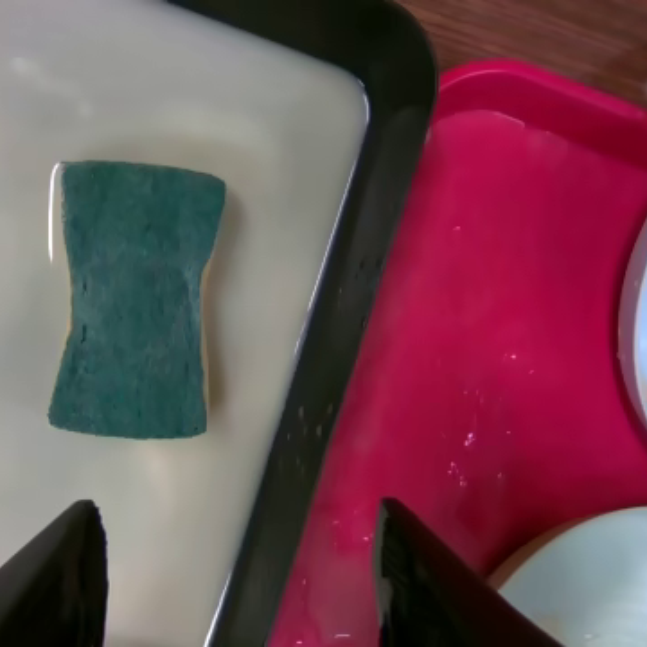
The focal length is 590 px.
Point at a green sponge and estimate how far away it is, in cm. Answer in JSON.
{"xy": [141, 209], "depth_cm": 18.7}
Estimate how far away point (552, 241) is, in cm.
23.7
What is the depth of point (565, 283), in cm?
24.0
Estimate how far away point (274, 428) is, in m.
0.227
